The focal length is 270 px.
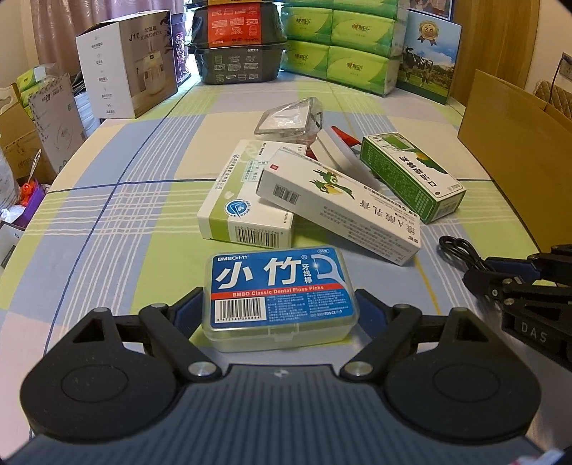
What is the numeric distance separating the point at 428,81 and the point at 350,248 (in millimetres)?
509

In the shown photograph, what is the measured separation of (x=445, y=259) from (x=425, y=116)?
0.34m

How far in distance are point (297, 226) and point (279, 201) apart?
3.6 centimetres

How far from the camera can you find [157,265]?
0.619 feet

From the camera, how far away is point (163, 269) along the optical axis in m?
0.19

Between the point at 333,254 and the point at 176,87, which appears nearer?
the point at 333,254

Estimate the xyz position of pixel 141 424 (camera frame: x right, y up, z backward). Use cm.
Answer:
(-2.8, -4.0, -3.8)

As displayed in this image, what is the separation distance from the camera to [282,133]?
10.56 inches

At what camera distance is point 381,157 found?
256mm

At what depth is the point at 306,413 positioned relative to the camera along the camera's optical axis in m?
0.05

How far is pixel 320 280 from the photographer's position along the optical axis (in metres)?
0.14

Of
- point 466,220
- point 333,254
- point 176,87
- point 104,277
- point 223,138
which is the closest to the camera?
point 333,254

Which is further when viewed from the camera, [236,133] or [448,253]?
[236,133]

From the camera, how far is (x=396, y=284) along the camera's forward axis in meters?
0.18

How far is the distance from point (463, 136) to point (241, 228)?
38.7 cm

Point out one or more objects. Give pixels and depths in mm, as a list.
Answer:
- long ointment box (340, 211): 178 mm
- green spray box (411, 174): 226 mm
- checked tablecloth (107, 229): 214 mm
- dental floss box (280, 292): 136 mm
- white-green carton (247, 200): 204 mm

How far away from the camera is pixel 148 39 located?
325mm

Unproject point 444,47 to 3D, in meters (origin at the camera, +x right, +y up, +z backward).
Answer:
(0.345, 0.383, -0.391)
